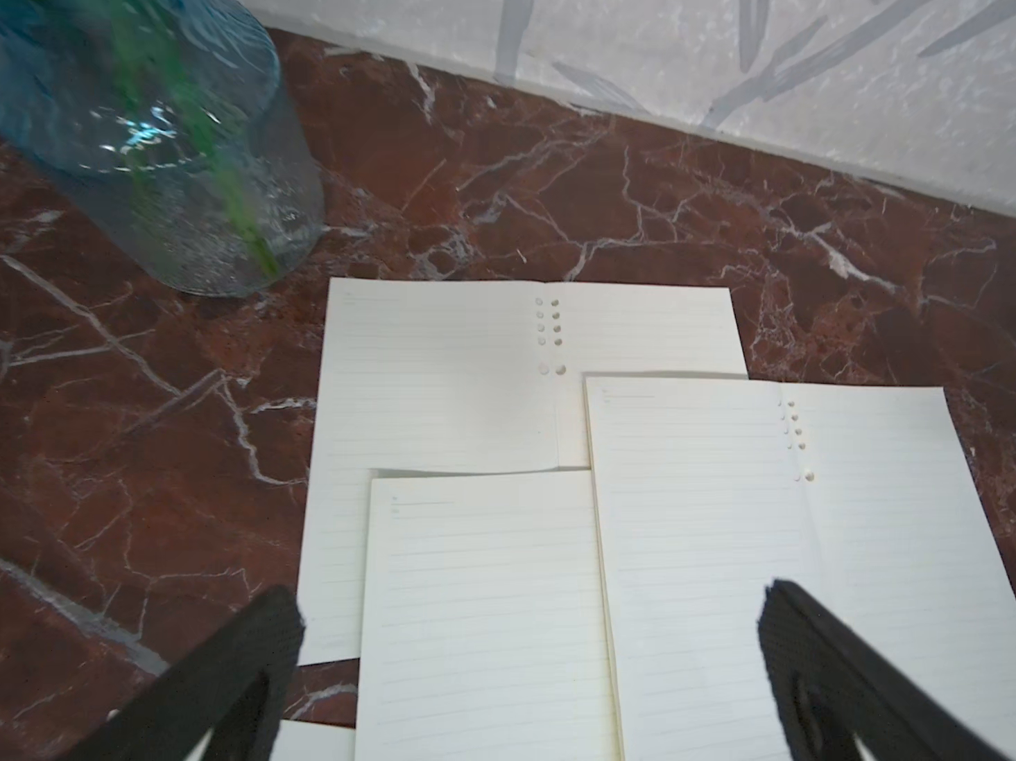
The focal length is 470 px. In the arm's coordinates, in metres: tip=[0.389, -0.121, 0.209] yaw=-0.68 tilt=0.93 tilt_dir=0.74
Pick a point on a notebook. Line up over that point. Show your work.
Notebook: pixel (484, 681)
Going straight down, the gripper lands at: (462, 592)
Error right in the image ≈ 0.015 m
Error up in the image ≈ -0.041 m
Image right, in the arm's axes = (cos(yaw), sin(yaw)) = (cos(-0.68), sin(-0.68)) = (0.778, -0.629)
Image up, in the arm's axes = (-sin(yaw), cos(yaw)) = (0.629, 0.778)
Move = error right × image right + error up × image up = 0.015 × (0.778, -0.629) + (-0.041) × (0.629, 0.778) = (-0.014, -0.041) m
Goal = tip + move = (0.389, -0.121) + (-0.014, -0.041) = (0.375, -0.162) m
Length of the move = √((-0.014)² + (-0.041)²) = 0.043 m
Lined up before moving (within 0.02 m)? 0.043 ≥ 0.02, so no
